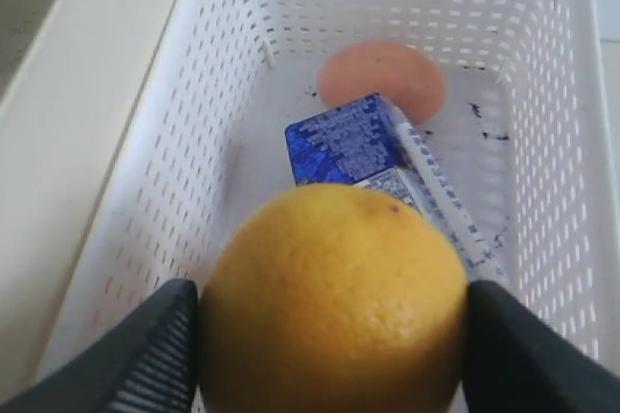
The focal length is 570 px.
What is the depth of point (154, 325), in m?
0.09
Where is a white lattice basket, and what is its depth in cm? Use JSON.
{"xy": [540, 139], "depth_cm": 22.2}
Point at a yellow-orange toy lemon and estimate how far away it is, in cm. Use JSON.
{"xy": [330, 291], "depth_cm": 9.4}
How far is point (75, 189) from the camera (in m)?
0.16
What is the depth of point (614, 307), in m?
0.15
